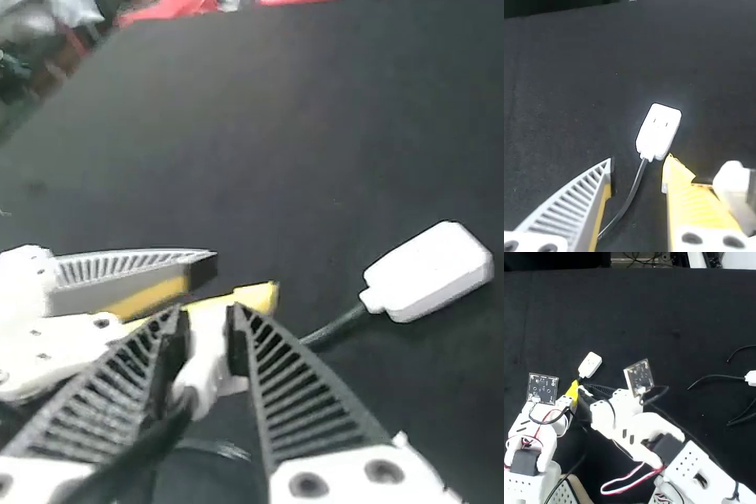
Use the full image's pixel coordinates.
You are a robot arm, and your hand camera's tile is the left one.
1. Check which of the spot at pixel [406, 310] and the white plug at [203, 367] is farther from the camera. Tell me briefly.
The spot at pixel [406, 310], I'd say.
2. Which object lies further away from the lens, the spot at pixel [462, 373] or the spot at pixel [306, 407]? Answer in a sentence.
The spot at pixel [462, 373] is more distant.
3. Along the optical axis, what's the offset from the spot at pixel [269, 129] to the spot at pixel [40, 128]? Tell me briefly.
15.5 centimeters behind.
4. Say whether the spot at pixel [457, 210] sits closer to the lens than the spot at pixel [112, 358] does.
nope
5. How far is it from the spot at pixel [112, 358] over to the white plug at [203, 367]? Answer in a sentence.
I get 2.3 centimeters.
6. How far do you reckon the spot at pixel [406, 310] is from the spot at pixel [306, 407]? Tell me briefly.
Straight line: 16.7 centimeters.
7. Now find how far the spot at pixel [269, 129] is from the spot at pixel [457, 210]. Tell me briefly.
Just about 15.8 centimeters.
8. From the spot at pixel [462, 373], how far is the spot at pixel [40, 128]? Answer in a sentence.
They're about 49.0 centimeters apart.
